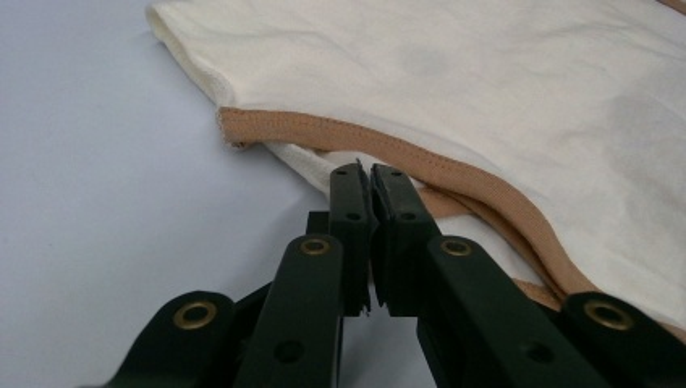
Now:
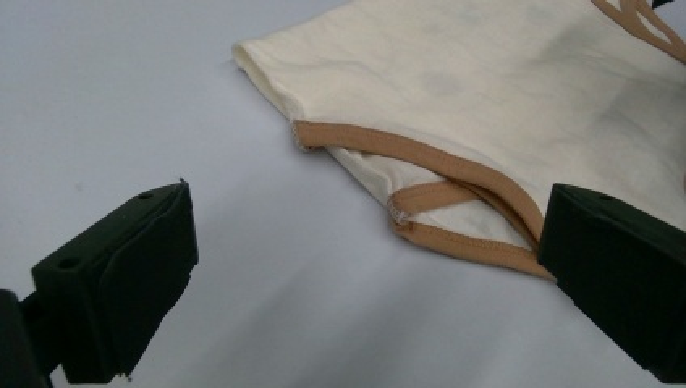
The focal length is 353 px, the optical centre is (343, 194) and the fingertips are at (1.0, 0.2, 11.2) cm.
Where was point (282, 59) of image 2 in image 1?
[211, 26]
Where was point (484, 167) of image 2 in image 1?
[478, 170]
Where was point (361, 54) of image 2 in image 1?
[321, 22]
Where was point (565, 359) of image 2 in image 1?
out of view
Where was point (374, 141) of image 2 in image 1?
[330, 135]
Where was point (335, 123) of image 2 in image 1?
[276, 111]
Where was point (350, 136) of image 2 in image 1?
[296, 128]
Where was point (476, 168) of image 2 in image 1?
[467, 172]
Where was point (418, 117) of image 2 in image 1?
[391, 103]
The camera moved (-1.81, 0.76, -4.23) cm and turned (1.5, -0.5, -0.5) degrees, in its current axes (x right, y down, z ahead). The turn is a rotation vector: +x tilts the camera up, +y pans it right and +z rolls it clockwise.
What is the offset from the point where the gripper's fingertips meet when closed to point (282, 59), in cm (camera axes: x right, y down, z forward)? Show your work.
In image 1: (211, 26)
Lens distortion: small
With the camera's turn undone = (211, 26) rotated by (-1.5, 0.5, 0.5) degrees = (217, 37)
Disparity in x = 217 - 282 = -65 px
Pixels from centre = 217 - 343 = -126 px
Depth = (focal length · move right - pixels from centre · move ahead) / disparity = (353 · (-1.81) - (-126) · (-4.23)) / (-65) = (-638.93 - 532.98) / (-65) = -1171.91 / (-65) = 18.0 cm
Right of the camera = (x - centre x) · depth / focal length = (282 - 343) · 18.0 / 353 = -3.1 cm
Down from the camera = (y - centre y) · depth / focal length = (59 - 194) · 18.0 / 353 = -6.9 cm
From the fingertips = (right, down, depth) - fingertips = (-3.1, -6.9, 18.0) - (1.0, 0.2, 11.2) = (-4.1, -7.1, 6.8) cm
If I closed now, would that point be between the fingertips? no
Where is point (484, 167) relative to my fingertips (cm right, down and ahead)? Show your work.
In image 1: (478, 170)
Lens distortion: small
With the camera's turn undone = (478, 170) rotated by (-1.5, 0.5, 0.5) degrees = (482, 180)
Disparity in y = 180 - 167 = 13 px
Pixels from centre = 180 - 194 = -14 px
Depth = (focal length · move down - pixels from centre · move ahead) / disparity = (353 · 0.76 - (-14) · (-4.23)) / 13 = (268.28 - 59.22) / 13 = 209.06 / 13 = 16.1 cm
Right of the camera = (x - centre x) · depth / focal length = (484 - 343) · 16.1 / 353 = 6.4 cm
Down from the camera = (y - centre y) · depth / focal length = (167 - 194) · 16.1 / 353 = -1.2 cm
From the fingertips = (right, down, depth) - fingertips = (6.4, -1.2, 16.1) - (1.0, 0.2, 11.2) = (5.4, -1.4, 4.9) cm
If I closed now, would that point be between the fingertips? no
